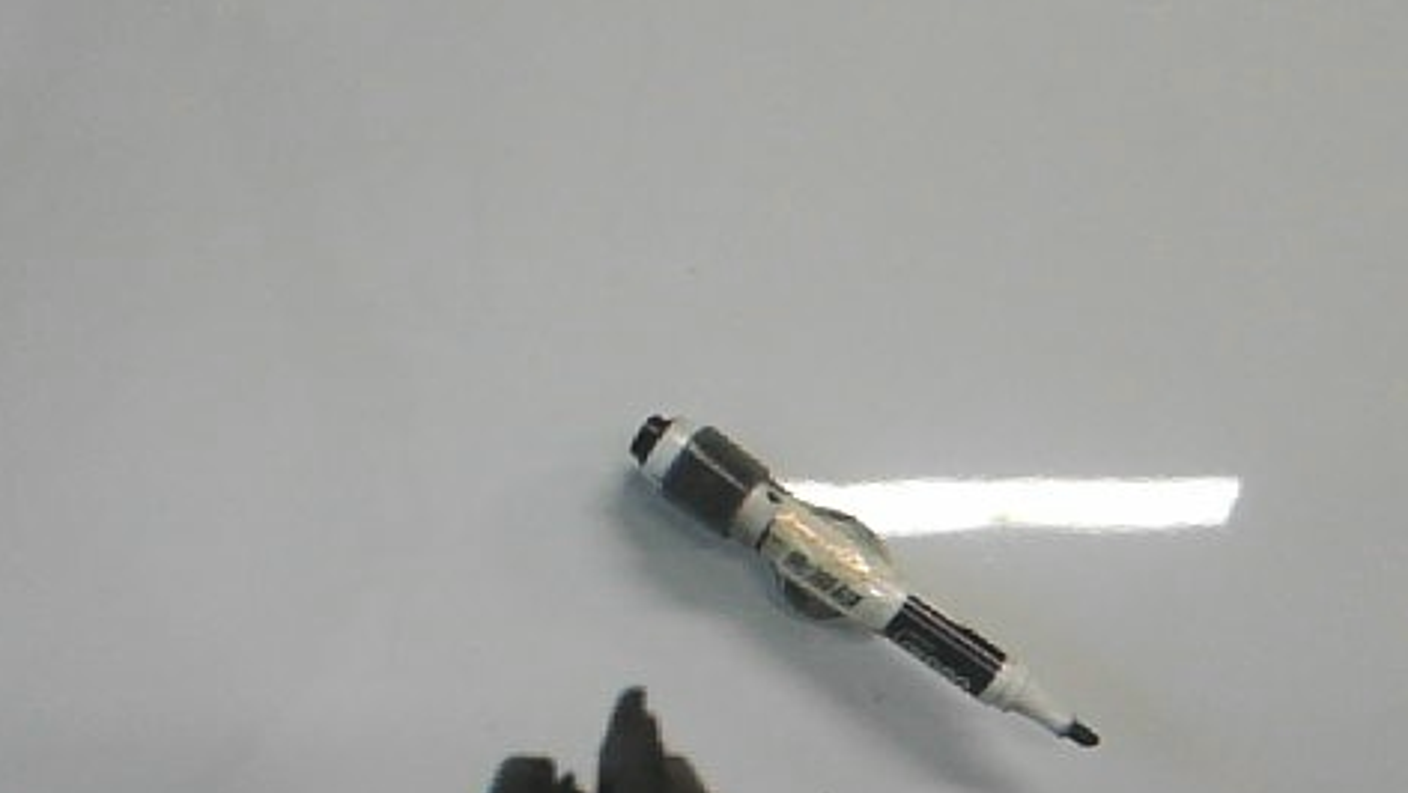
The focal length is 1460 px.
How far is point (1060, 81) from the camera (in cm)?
40.2
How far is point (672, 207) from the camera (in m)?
0.404
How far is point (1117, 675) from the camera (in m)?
0.392
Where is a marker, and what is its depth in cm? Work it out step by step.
Location: (827, 561)
Opposite edges: (637, 439), (1097, 739)
Apparent span = √((1097 − 637)² + (739 − 439)²) = 549 px
Real span ≈ 13.8 cm
Depth = focal length × real span / apparent span = 1460 × 13.8 / 549 = 36.7 cm
